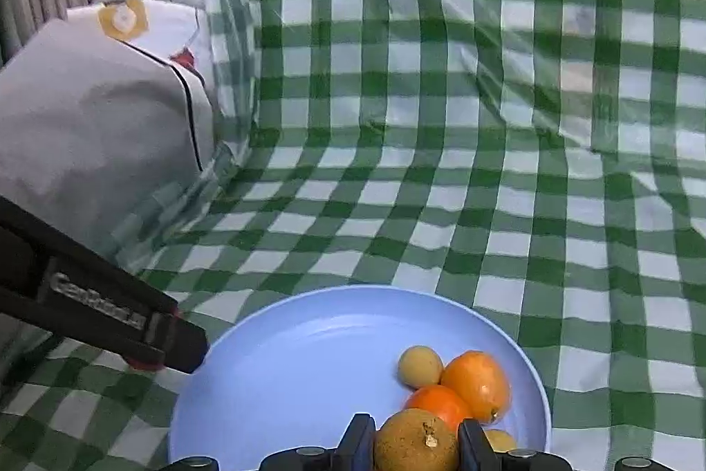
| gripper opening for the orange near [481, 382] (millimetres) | 37 |
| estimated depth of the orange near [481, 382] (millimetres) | 263 |
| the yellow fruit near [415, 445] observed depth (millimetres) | 126 |
